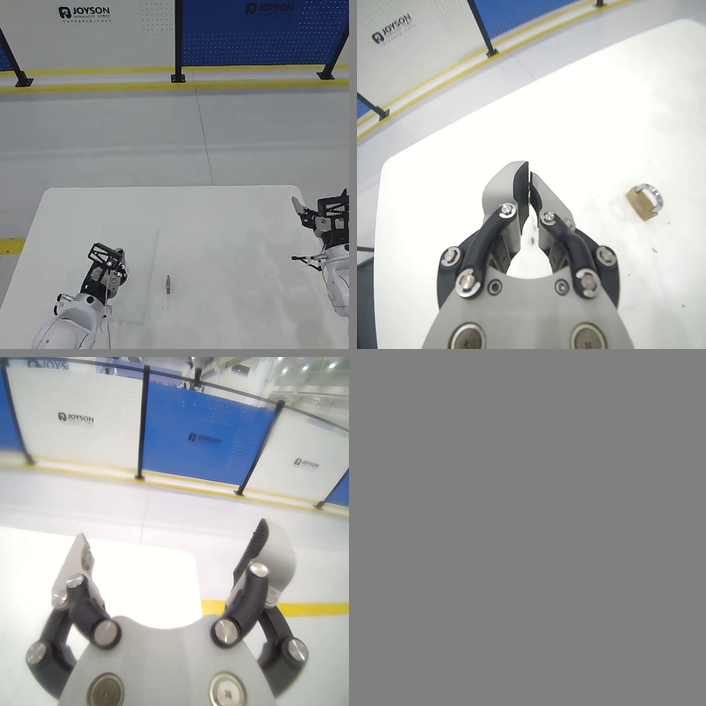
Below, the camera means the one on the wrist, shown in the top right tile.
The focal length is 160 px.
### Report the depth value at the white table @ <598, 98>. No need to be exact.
I'd estimate 34 centimeters.

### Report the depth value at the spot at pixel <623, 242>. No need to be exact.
I'd estimate 22 centimeters.

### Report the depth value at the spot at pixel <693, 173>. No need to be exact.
I'd estimate 23 centimeters.

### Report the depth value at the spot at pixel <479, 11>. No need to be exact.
I'd estimate 145 centimeters.

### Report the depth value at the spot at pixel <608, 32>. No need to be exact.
I'd estimate 147 centimeters.

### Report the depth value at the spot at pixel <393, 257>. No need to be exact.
I'd estimate 30 centimeters.

